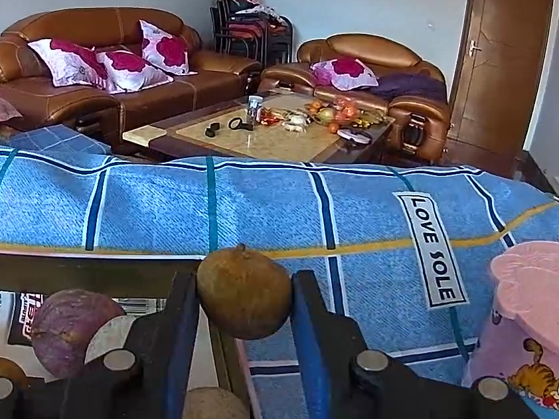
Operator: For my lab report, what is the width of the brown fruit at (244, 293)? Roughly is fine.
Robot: About 29 millimeters.
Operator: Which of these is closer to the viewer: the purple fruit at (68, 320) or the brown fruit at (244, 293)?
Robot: Closer: the brown fruit
